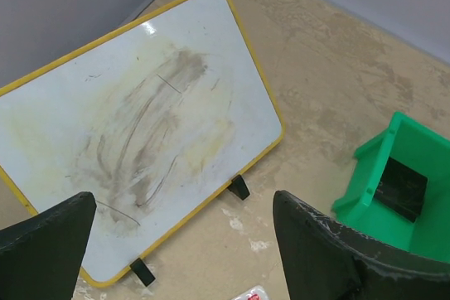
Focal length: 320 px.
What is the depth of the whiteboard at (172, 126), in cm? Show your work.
True size ≈ 29.9 cm
Opposite edges: (23, 203), (265, 80)
Size in pixels = sqrt((265 - 23)^2 + (203 - 80)^2) = 271 px
Distance = focal length * true size / size in pixels = 320 * 29.9 / 271 = 35.3 cm
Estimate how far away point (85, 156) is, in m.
0.30
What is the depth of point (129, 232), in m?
0.33
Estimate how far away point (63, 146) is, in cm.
29.4
